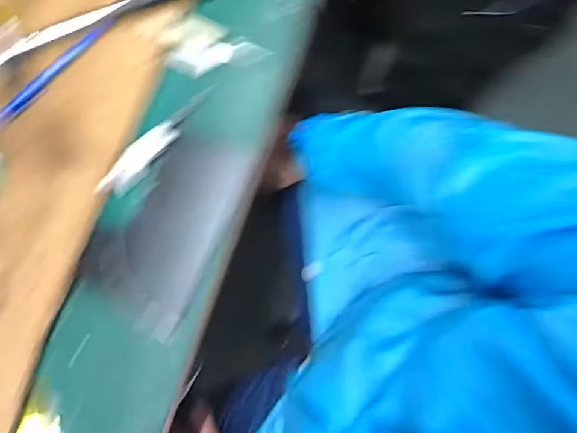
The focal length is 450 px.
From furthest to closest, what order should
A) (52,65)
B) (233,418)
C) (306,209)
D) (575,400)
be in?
(233,418) > (306,209) > (52,65) > (575,400)

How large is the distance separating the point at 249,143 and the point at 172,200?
0.099 m

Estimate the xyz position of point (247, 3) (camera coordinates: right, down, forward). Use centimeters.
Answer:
(-4.3, -22.0, 44.5)

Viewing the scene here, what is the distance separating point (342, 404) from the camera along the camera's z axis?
392 mm

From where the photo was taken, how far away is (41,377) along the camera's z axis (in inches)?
18.05

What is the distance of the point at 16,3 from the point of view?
43.5cm

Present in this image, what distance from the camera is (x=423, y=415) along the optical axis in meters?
0.293

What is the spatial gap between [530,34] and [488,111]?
283 millimetres

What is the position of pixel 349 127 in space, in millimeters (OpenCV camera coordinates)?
(69, -101, 500)

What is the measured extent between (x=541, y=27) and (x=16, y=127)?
3.213 feet

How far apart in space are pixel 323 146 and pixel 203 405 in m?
0.372

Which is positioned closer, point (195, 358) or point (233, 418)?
point (195, 358)

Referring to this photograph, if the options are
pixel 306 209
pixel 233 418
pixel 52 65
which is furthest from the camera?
pixel 233 418

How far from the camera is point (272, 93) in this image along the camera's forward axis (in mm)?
464

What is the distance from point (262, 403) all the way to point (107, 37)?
1.635ft

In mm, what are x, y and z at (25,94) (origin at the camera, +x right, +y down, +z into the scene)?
(-262, -123, 442)

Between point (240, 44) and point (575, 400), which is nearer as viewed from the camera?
point (575, 400)

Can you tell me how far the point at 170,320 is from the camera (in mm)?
445

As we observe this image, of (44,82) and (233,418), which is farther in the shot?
(233,418)

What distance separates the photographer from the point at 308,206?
599 mm

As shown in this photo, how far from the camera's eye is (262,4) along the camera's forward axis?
1.458 feet

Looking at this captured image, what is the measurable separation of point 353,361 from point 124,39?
38.2 centimetres

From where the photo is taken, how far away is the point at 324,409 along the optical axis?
0.409 m
